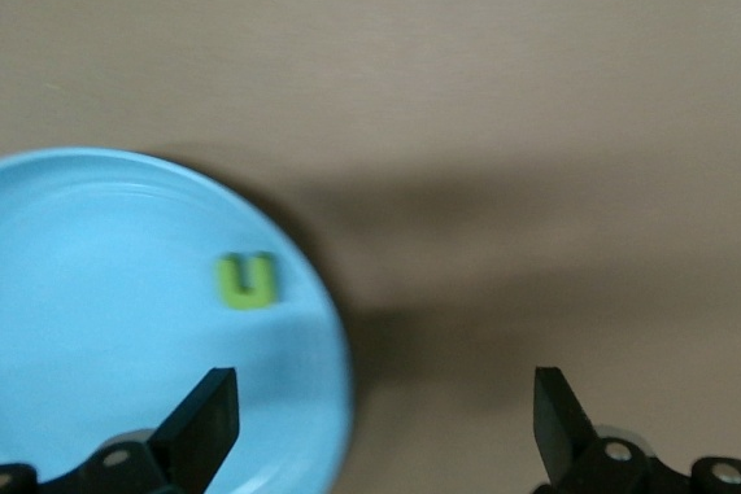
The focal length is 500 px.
Q: does the blue plate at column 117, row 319 fall within 9 cm of gripper tips
Answer yes or no.
A: No.
